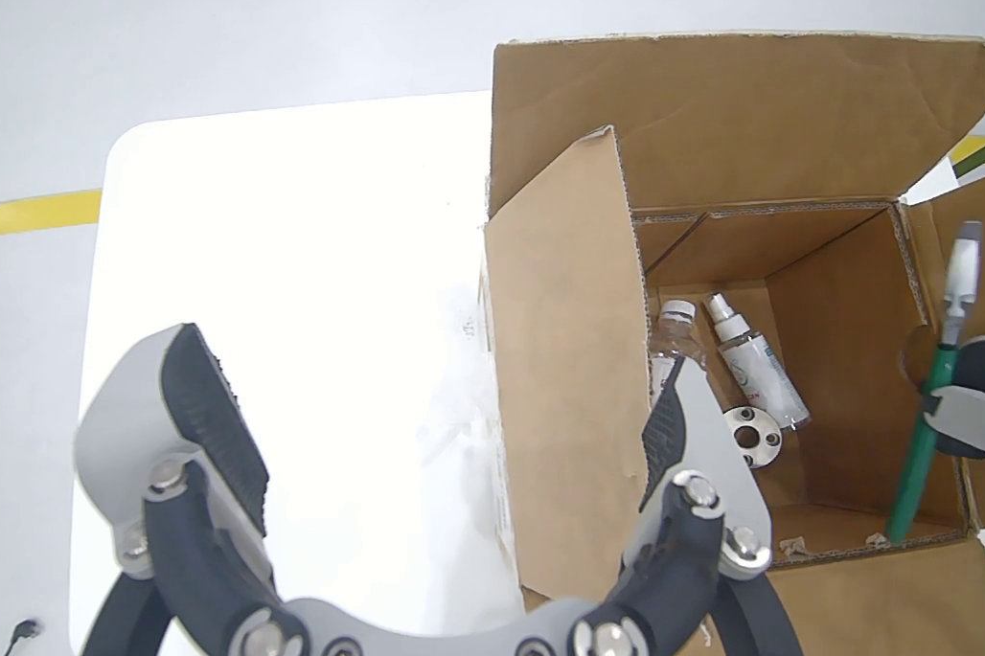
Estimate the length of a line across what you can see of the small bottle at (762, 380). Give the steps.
Actual size ≈ 13.7 cm
Edges: (713, 296), (791, 429)
Size in pixels = √((791 − 713)² + (429 − 296)²) = 154 px
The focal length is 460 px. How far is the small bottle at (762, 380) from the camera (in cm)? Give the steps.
Distance from the camera = focal length × actual size ÷ size in pixels = 460 × 13.7 ÷ 154 = 40.9 cm
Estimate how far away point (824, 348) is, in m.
0.387
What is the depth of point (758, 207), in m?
0.315
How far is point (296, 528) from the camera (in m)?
0.429
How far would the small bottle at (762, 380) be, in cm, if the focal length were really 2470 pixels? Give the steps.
Distance from the camera = focal length × actual size ÷ size in pixels = 2470 × 13.7 ÷ 154 = 219.7 cm
